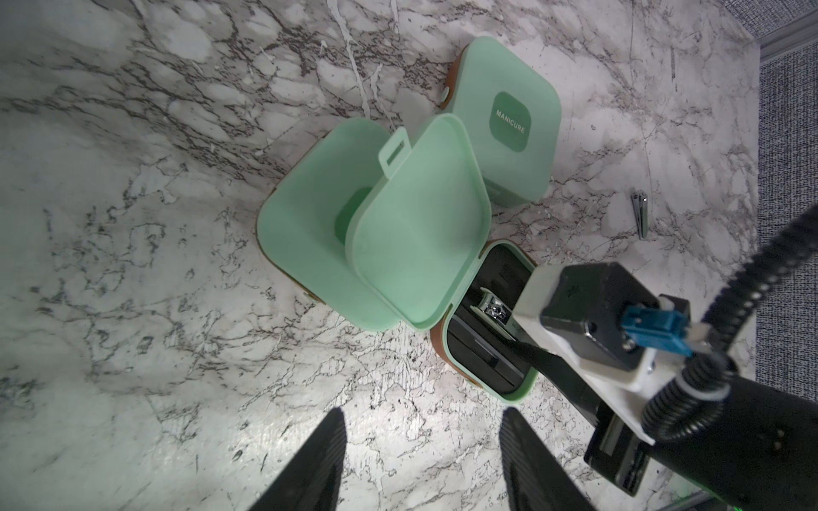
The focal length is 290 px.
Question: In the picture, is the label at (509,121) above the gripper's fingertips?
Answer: yes

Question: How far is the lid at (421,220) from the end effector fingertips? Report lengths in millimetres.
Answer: 104 millimetres

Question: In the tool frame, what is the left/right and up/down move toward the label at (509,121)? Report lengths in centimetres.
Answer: 7.5 centimetres right / 7.7 centimetres up

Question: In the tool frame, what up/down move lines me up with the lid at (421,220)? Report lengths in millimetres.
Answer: 31 millimetres up

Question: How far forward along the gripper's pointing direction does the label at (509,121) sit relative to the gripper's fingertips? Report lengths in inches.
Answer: 7.4 inches

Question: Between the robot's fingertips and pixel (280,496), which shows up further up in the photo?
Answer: the robot's fingertips

